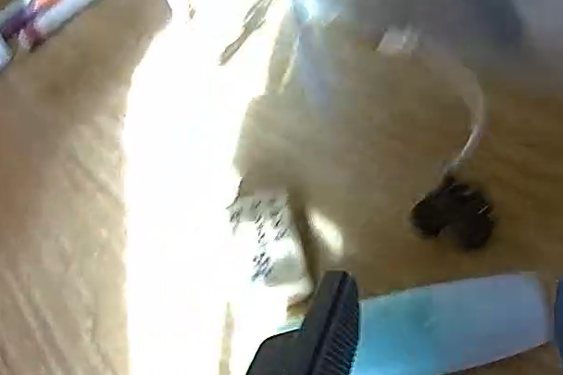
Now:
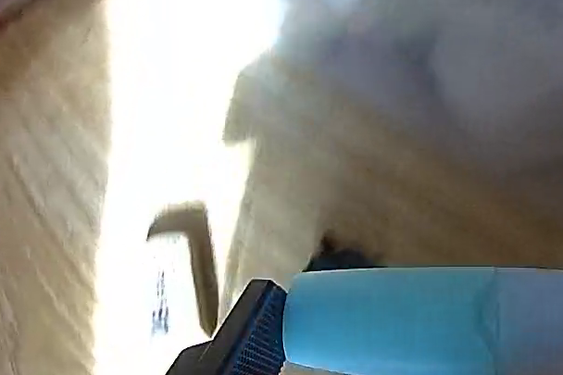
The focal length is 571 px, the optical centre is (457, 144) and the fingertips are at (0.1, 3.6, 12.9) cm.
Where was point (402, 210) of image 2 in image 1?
[494, 143]
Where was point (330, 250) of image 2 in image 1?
[433, 185]
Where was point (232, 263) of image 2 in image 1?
[332, 209]
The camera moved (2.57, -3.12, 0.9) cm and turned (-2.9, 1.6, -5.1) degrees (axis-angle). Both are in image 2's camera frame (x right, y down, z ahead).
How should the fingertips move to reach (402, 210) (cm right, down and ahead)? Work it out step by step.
In image 1: (494, 143)
Lens distortion: small
With the camera's turn undone = (494, 143) rotated by (2.9, -1.6, 5.1) degrees = (479, 117)
Parallax in y = 117 − 210 = -93 px
Pixels from centre = 117 − 144 = -27 px
Depth = (focal length × move down − pixels from centre × move ahead) ÷ parallax = (571 × (-3.12) − (-27) × 0.9) ÷ (-93) = (-1781.52 − (-24.3)) ÷ (-93) = -1757.22 ÷ (-93) = 18.9 cm
Right of the camera = (x − centre x) × depth ÷ focal length = (402 − 457) × 18.9 ÷ 571 = -1.8 cm
Down from the camera = (y − centre y) × depth ÷ focal length = (210 − 144) × 18.9 ÷ 571 = 2.2 cm
Offset = (right, down, depth) − fingertips = (-1.8, 2.2, 18.9) − (0.1, 3.6, 12.9) = (-1.9, -1.4, 6.0) cm
Between the fingers? no
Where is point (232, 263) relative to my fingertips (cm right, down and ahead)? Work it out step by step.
In image 1: (332, 209)
Lens distortion: too large to triangulate
Depth by eye ≈ 17.4 cm
Right of the camera ≈ -7.3 cm
Down from the camera ≈ 3.9 cm
Offset = (right, down, depth) − fingertips = (-7.3, 3.9, 17.4) − (0.1, 3.6, 12.9) = (-7.4, 0.3, 4.5) cm
Between the fingers? no
